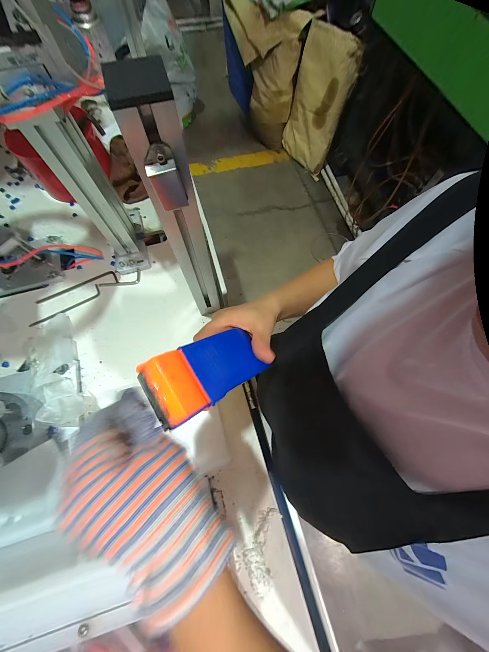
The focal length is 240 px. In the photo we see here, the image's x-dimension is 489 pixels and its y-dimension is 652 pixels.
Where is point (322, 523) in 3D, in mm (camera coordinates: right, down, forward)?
(85, 216, 262)

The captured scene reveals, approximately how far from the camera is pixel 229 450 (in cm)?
39.0

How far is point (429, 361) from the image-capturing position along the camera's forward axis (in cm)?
18.0

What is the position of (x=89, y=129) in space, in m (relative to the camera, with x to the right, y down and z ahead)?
(-0.320, -0.406, 0.495)

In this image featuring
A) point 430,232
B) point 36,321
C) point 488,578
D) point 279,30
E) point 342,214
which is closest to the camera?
point 488,578

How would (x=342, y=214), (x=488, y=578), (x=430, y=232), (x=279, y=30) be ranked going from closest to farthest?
(x=488, y=578) < (x=430, y=232) < (x=279, y=30) < (x=342, y=214)

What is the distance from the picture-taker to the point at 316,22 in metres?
1.105

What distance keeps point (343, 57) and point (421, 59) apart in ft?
2.293

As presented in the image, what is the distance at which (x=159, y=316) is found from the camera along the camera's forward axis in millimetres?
481

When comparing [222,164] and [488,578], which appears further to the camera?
[222,164]

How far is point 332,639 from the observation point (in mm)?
328

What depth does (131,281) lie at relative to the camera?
491 millimetres

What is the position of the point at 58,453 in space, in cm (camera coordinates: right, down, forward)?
(-28.1, 19.2, 36.2)

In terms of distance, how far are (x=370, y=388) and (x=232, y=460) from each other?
26.6 cm

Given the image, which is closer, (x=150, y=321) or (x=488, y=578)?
(x=488, y=578)

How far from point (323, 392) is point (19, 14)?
16.99 inches

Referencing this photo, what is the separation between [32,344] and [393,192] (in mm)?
1574

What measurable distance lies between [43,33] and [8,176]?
51.1 cm

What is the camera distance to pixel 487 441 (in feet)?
0.493

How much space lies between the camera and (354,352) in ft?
0.792

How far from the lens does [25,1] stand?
196mm

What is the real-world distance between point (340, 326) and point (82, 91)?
1.240 feet
